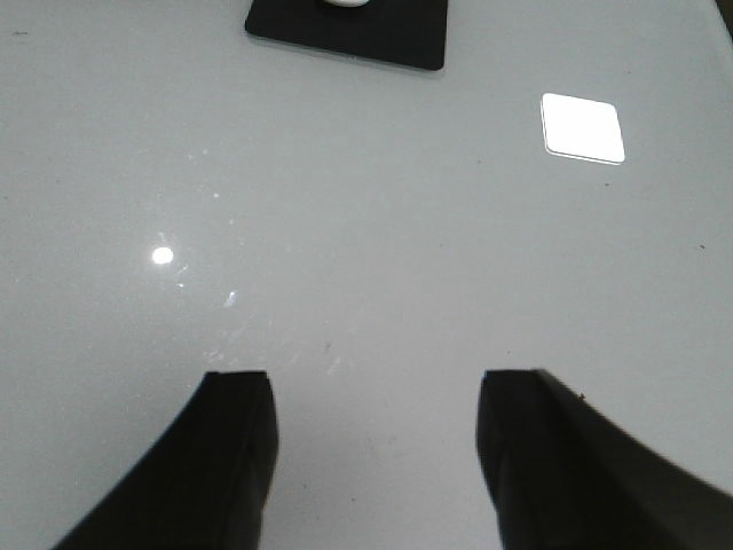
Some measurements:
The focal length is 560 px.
Give me the depth of pixel (394, 270). Measure in centimeters. Answer: 35.7
Give me the depth of pixel (583, 194). Measure in centimeters. Answer: 41.5
Give me the depth of pixel (434, 313). Measure in centimeters. Answer: 34.5
Give me the depth of pixel (176, 203). Measure in centimeters. Answer: 36.0
Give me the depth of pixel (243, 237). Measure in centimeters. Answer: 35.4
Give me the depth of pixel (394, 323). Measure in centimeters. Answer: 33.7
